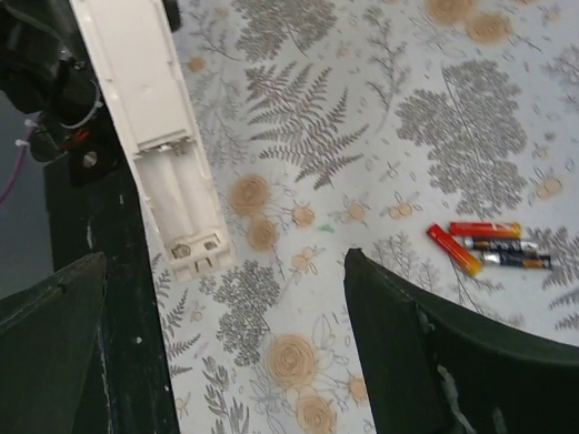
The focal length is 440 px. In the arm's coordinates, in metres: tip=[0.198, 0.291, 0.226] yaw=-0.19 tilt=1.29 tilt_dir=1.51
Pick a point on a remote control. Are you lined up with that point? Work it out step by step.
Remote control: at (156, 123)
Where the gripper would land, going straight down: (347, 330)
Gap right in the image ≈ -0.018 m
Gap up in the image ≈ 0.048 m
Image right, in the arm's axes = (cos(yaw), sin(yaw)) = (cos(-0.19), sin(-0.19)) = (0.982, -0.189)
Image up, in the arm's axes = (-sin(yaw), cos(yaw)) = (0.189, 0.982)
Move = gap right × image right + gap up × image up = -0.018 × (0.982, -0.189) + 0.048 × (0.189, 0.982) = (-0.009, 0.051) m
Target = tip + move = (0.198, 0.291) + (-0.009, 0.051) = (0.189, 0.342) m
Distance to move = √((-0.009)² + 0.051²) = 0.052 m
Lined up (within 0.02 m)? 0.052 ≥ 0.02, so no
